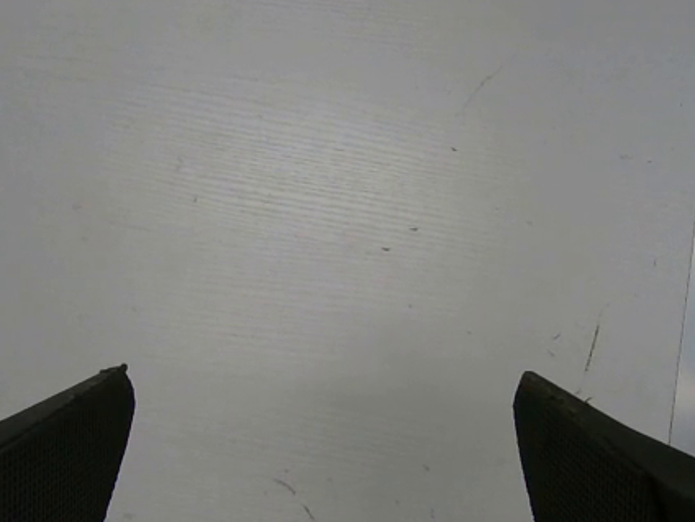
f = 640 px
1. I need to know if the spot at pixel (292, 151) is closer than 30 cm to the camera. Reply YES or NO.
NO
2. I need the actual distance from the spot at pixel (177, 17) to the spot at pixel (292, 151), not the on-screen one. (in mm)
120 mm
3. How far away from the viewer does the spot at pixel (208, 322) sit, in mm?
408 mm
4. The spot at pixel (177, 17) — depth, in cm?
43.7 cm
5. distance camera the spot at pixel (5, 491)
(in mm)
93 mm
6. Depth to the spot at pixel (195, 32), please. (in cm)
43.5 cm
